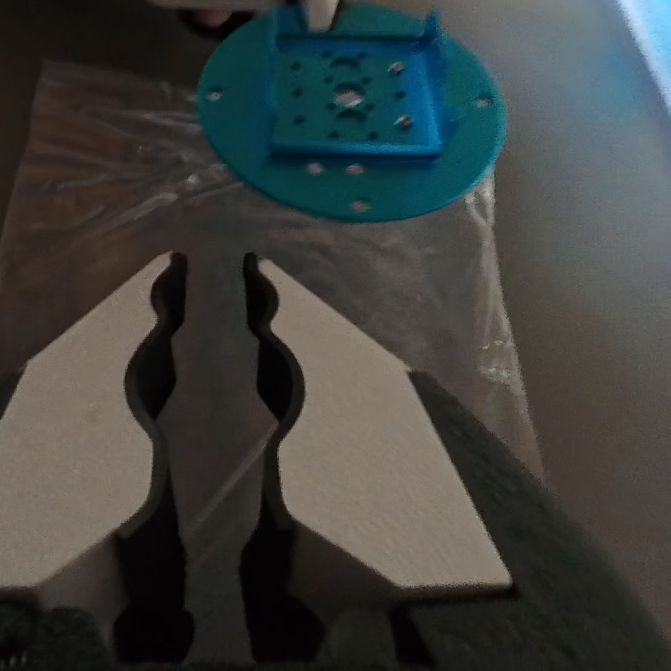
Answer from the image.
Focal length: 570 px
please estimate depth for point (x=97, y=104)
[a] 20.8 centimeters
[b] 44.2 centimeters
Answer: a
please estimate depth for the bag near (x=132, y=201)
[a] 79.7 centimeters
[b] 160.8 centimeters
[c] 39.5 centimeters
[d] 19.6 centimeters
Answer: d
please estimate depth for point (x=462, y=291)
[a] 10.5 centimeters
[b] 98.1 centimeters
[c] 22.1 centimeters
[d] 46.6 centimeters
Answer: c
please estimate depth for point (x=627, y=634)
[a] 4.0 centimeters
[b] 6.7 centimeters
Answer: b
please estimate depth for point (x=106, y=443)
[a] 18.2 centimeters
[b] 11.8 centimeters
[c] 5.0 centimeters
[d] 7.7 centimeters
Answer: d
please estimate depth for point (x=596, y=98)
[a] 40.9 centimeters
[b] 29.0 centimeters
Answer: b
